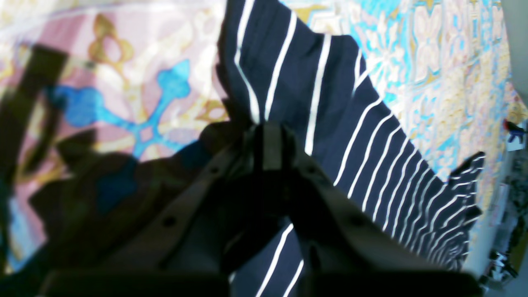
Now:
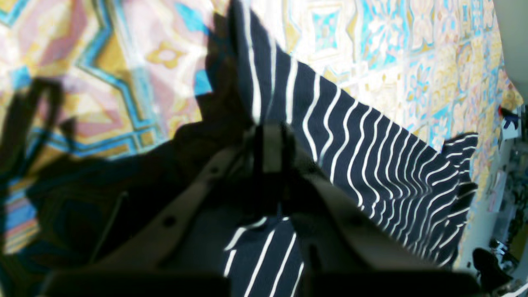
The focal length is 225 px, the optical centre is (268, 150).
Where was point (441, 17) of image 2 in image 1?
[449, 39]
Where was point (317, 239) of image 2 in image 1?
on the gripper
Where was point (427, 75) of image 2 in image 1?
[432, 106]
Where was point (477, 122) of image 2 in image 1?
[483, 142]
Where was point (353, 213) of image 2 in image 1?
on the gripper
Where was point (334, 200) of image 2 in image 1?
on the gripper
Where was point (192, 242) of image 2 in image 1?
on the gripper
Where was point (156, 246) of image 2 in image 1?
on the gripper
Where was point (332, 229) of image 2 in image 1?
on the gripper
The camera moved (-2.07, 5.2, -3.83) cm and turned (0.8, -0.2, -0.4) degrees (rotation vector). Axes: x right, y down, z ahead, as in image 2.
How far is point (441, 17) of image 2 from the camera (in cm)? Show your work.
Match in image 1: (449, 39)
Lens distortion: small
Corrected for the turn = (449, 39) rotated by (-0.8, 0.2, 0.4) degrees = (450, 44)
Disparity in y = 44 - 17 = 27 px
Pixels from centre = 44 - 150 = -106 px
Depth = (focal length × move down - pixels from centre × move ahead) / disparity = (225 × 5.2 - (-106) × (-3.83)) / 27 = (1170 - 405.98) / 27 = 764.02 / 27 = 28.3 cm
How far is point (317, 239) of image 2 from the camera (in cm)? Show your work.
Match in image 1: it moves with the camera, so can't triangulate
Estimated depth ≈ 7.7 cm
